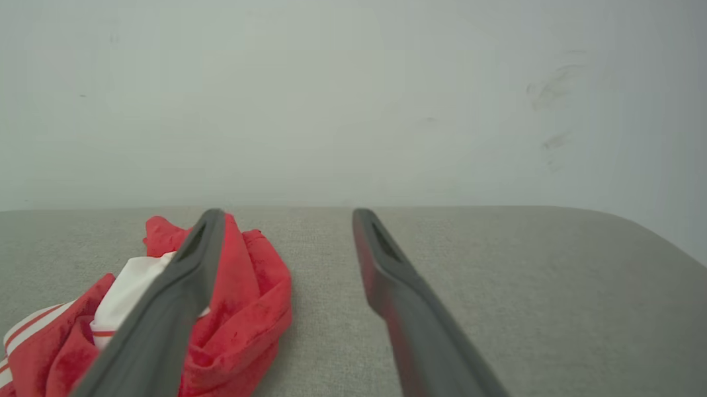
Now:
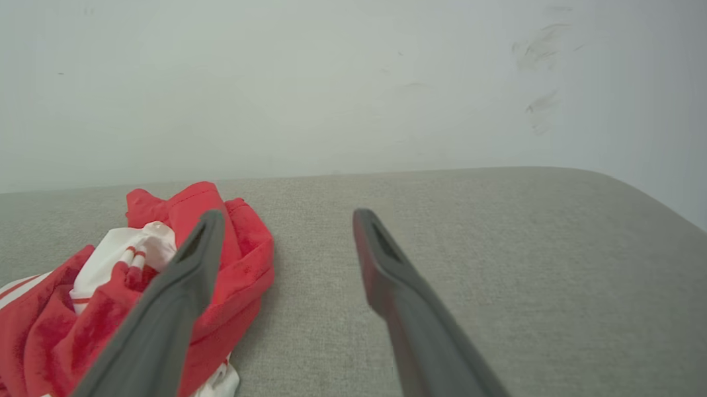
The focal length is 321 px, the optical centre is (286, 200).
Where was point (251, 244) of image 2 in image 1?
[269, 280]
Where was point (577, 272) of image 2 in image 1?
[598, 324]
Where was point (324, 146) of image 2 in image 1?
[338, 175]
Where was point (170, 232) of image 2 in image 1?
hidden
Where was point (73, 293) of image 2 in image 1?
[93, 325]
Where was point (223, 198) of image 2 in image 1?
[240, 229]
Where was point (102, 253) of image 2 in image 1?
[122, 284]
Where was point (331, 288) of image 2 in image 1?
[349, 331]
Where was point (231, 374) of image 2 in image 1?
out of view
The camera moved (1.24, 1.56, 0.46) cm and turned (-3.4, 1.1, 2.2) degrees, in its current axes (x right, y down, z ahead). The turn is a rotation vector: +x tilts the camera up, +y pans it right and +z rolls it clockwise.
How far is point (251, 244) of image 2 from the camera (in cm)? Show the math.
Match in image 1: (269, 280)
Lens distortion: small
Corrected for the turn = (269, 280) rotated by (3.4, -1.1, -2.2) degrees = (266, 261)
Disparity in y = 261 - 244 = 17 px
Pixels from centre = 261 - 200 = 61 px
Depth = (focal length · move down - pixels from centre · move ahead) / disparity = (321 · 1.56 - 61 · 0.46) / 17 = (500.76 - 28.06) / 17 = 472.7 / 17 = 27.8 cm
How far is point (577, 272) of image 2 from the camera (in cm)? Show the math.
Match in image 1: (598, 324)
Lens distortion: too large to triangulate
Depth ≈ 23.9 cm
